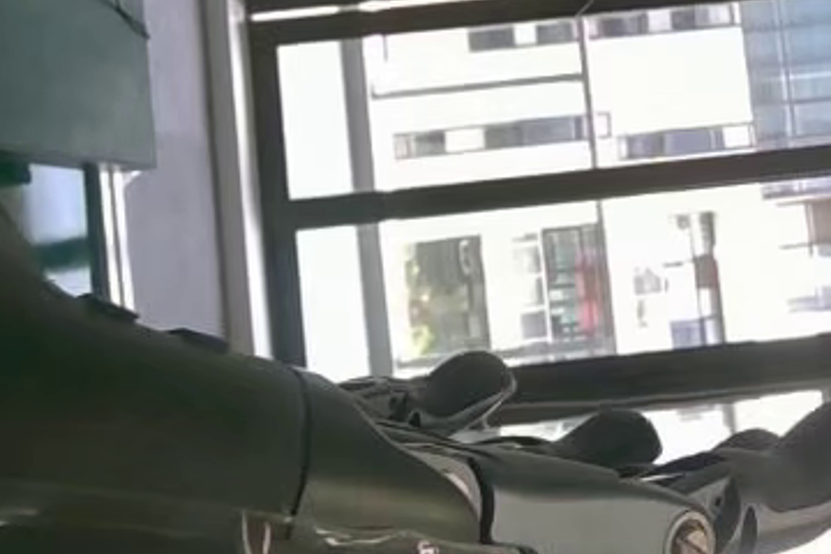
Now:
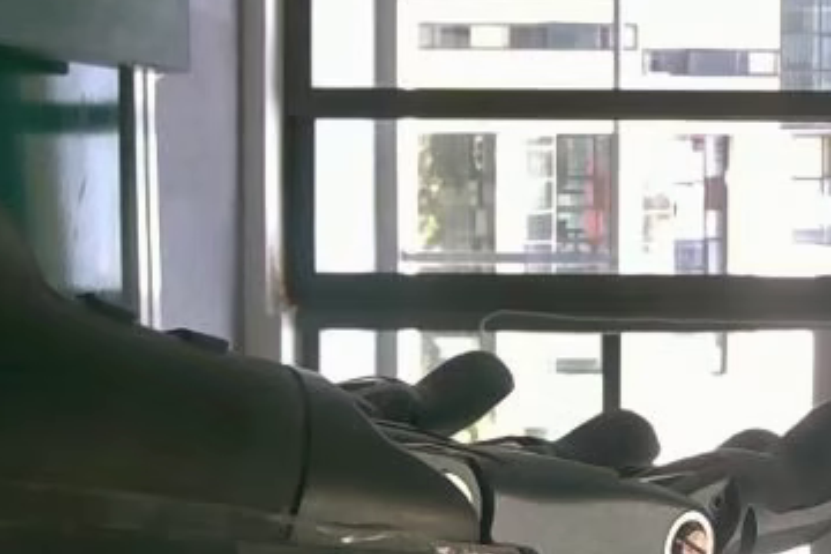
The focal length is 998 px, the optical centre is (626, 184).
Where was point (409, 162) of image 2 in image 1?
[396, 272]
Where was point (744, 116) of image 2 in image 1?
[724, 182]
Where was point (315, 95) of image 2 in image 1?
[293, 208]
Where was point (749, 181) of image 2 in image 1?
[737, 254]
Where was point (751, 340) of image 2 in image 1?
[757, 407]
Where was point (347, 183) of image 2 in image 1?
[335, 298]
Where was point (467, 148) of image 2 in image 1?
[453, 254]
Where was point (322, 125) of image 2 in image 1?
[303, 238]
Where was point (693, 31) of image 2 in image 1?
[665, 113]
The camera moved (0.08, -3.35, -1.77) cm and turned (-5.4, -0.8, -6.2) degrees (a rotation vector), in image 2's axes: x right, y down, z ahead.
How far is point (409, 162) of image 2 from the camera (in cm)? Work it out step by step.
Same point in image 1: (396, 272)
Lens distortion: small
Corrected for the turn = (396, 272) rotated by (5.4, 0.8, 6.2) degrees = (408, 153)
Disparity in y = 153 - 162 = -9 px, too small to triangulate
Depth ≈ 211.6 cm
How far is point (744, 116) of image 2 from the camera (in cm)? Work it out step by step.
Same point in image 1: (724, 182)
Lens distortion: small
Corrected for the turn = (724, 182) rotated by (5.4, 0.8, 6.2) degrees = (743, 99)
Disparity in y = 99 - 116 = -17 px
Pixels from centre = 99 - 184 = -85 px
Depth = (focal length * move down - pixels from centre * move ahead) / disparity = (998 * (-3.35) - (-85) * (-1.77)) / (-17) = (-3343.3 - 150.45) / (-17) = -3493.75 / (-17) = 205.5 cm
